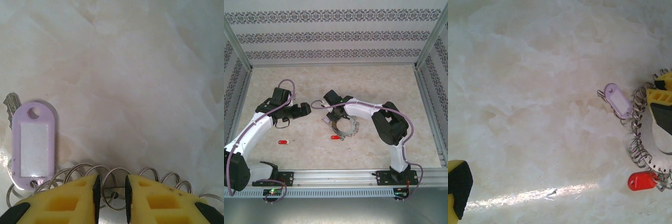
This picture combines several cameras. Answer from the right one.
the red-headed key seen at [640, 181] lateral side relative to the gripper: Right
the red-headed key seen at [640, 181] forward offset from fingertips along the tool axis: 14 centimeters
